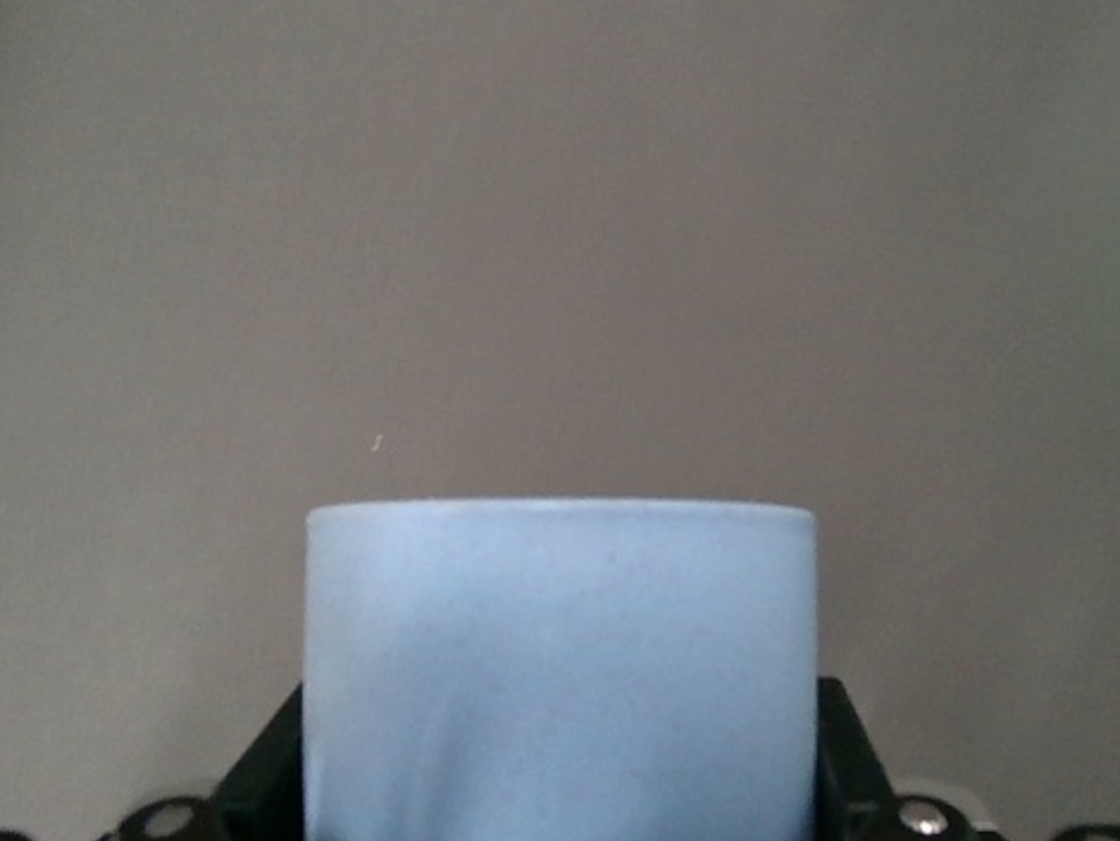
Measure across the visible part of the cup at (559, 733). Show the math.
Actual size ~ 6.4 cm
Edge pixels: (306, 733), (813, 733)
Size in pixels = 813 - 306 = 507 px
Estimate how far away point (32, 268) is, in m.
0.484
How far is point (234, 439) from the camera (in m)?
0.515
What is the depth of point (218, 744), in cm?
55.8
